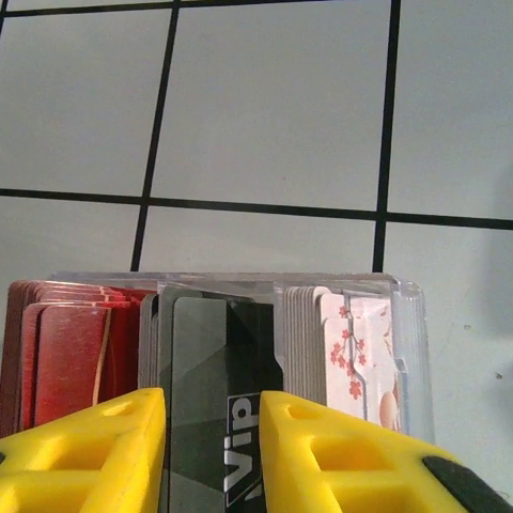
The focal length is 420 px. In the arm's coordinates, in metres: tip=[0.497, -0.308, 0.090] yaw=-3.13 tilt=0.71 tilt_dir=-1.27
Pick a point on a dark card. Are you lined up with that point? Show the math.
Dark card: pixel (205, 346)
Going straight down, the gripper lands at: (230, 401)
Offset right in the image ~ -0.007 m
Offset up in the image ~ 0.014 m
Image right, in the arm's axes = (cos(yaw), sin(yaw)) = (cos(-3.13), sin(-3.13)) = (-1.000, -0.012)
Image up, in the arm's axes = (-sin(yaw), cos(yaw)) = (0.012, -1.000)
Move = offset right * image right + offset up * image up = -0.007 * (-1.000, -0.012) + 0.014 * (0.012, -1.000) = (0.007, -0.014) m
Goal = tip + move = (0.497, -0.308) + (0.007, -0.014) = (0.504, -0.322) m
Distance to move = sqrt(0.007**2 + (-0.014)**2) = 0.016 m
Lined up (within 0.02 m)? 0.016 < 0.02, so yes
